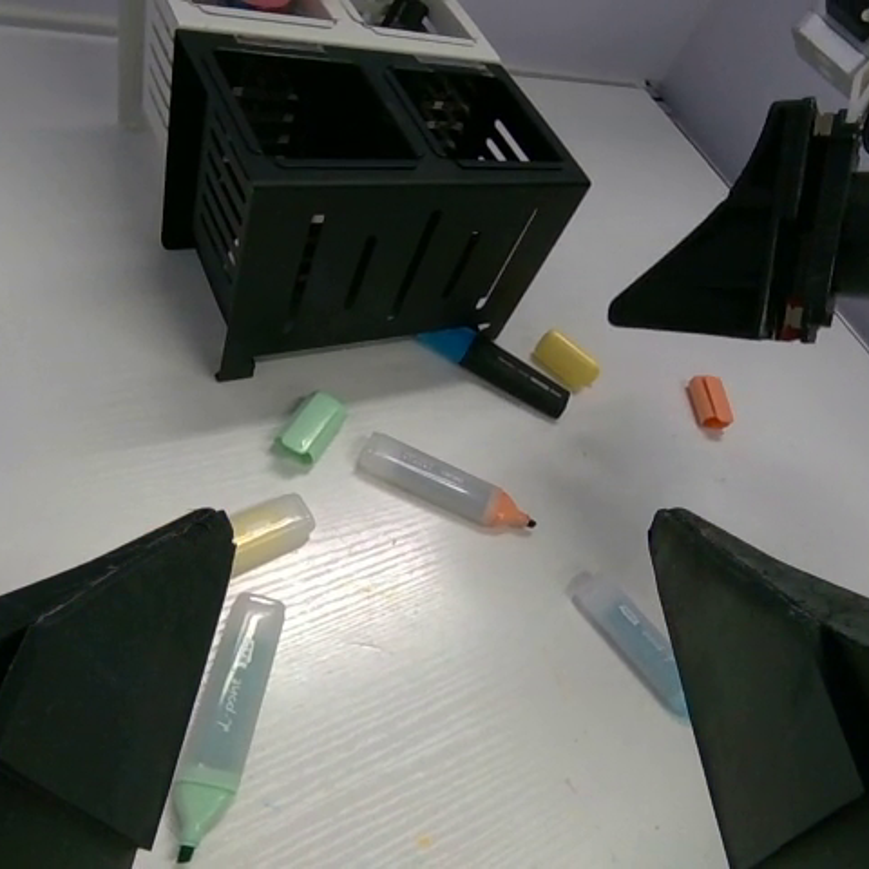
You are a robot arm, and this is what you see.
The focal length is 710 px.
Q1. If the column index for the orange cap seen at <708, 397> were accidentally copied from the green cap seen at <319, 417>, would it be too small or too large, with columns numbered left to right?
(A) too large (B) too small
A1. (B)

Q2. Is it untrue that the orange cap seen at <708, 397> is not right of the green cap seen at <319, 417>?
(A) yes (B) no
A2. (A)

